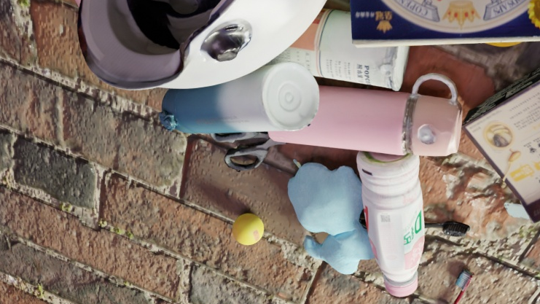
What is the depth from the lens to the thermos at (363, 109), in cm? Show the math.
Edge pixels: (268, 132), (460, 131)
True size across the view ≈ 20.0 cm
Size in the image = sqrt((460 - 268)^2 + (132 - 131)^2) = 192 px
Focal length ≈ 670 px
Depth = focal length * true size / size in the image = 670 * 20.0 / 192 = 69.8 cm
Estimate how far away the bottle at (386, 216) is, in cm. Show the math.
Edge pixels: (387, 154), (400, 297)
True size across the view ≈ 16.3 cm
Size in the image = sqrt((400 - 387)^2 + (297 - 154)^2) = 144 px
Depth = focal length * true size / size in the image = 670 * 16.3 / 144 = 75.8 cm
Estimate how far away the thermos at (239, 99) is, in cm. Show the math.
Edge pixels: (161, 102), (319, 97)
True size across the view ≈ 16.1 cm
Size in the image = sqrt((319 - 161)^2 + (102 - 97)^2) = 158 px
Depth = focal length * true size / size in the image = 670 * 16.1 / 158 = 68.3 cm
